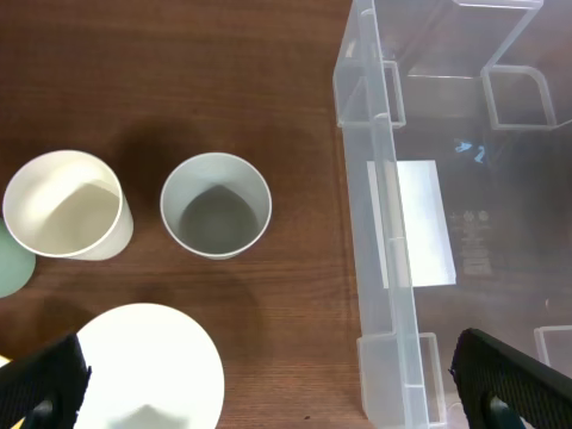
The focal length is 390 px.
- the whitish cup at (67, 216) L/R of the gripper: left
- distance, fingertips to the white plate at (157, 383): 25.5 centimetres
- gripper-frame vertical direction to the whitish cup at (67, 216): down
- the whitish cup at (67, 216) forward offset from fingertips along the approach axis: 22.1 centimetres
